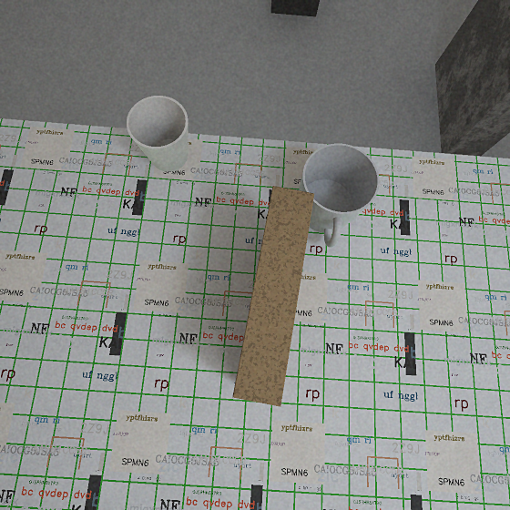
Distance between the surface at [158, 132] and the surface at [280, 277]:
0.31 m
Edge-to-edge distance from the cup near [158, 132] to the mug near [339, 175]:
0.15 m
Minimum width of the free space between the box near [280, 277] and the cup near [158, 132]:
0.14 m
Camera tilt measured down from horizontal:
75 degrees
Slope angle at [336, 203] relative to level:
0 degrees
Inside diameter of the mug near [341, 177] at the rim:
0.09 m
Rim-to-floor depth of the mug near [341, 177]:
0.08 m
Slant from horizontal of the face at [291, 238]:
0 degrees
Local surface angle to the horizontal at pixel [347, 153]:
87 degrees
